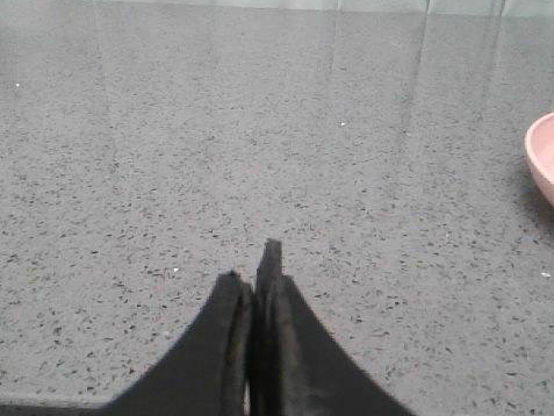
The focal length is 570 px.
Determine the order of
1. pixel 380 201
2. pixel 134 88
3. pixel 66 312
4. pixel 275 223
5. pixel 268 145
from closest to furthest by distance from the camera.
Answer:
pixel 66 312, pixel 275 223, pixel 380 201, pixel 268 145, pixel 134 88

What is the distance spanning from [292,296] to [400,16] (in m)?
0.66

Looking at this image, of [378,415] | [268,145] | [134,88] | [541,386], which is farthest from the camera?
[134,88]

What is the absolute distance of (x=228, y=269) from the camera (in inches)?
9.49

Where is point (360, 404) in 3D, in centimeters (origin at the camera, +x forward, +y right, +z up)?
(7.2, 1.0, -2.4)

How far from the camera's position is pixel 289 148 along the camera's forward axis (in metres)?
0.35

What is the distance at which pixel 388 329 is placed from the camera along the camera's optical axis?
213 millimetres

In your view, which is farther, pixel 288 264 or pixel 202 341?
pixel 288 264

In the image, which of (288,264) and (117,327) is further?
(288,264)

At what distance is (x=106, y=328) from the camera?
208 millimetres

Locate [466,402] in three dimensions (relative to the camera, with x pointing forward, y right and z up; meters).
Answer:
(0.186, 0.060, -0.061)

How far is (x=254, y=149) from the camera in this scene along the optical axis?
13.67 inches

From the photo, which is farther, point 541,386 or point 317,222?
point 317,222

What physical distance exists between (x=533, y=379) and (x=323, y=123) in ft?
0.76

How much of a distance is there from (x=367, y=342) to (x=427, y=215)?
0.10m

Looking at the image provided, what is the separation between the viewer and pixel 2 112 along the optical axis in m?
0.39

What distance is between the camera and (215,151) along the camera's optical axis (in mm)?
342

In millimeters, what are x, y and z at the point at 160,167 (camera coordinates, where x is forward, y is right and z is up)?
(321, -66, 23)

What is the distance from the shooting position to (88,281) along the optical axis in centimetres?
23.0

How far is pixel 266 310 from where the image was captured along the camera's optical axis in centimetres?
10.9

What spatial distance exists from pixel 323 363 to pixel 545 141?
0.928ft

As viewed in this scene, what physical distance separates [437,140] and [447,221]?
103 mm
